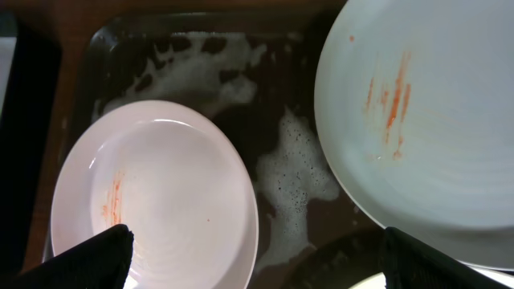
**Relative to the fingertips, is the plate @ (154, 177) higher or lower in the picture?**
The plate @ (154, 177) is higher in the picture.

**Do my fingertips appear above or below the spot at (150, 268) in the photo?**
The fingertips appear above the spot at (150, 268) in the photo.

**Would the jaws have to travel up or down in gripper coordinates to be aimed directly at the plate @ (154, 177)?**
To aim directly at the plate @ (154, 177), the end effector must shift, in its own frame, down.

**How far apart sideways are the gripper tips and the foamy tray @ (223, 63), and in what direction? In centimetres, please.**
Lining my fingers up with the foamy tray @ (223, 63) takes a sideways move of 2.7 centimetres to the left.

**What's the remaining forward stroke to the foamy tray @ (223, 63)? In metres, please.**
In the pointing direction, the distance still to close between the jaws and the foamy tray @ (223, 63) is 0.151 metres.

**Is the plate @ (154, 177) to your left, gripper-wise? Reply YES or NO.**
YES

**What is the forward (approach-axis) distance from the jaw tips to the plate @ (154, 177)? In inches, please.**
The remaining forward travel before the fingers are even with the plate @ (154, 177) is 4.6 inches.

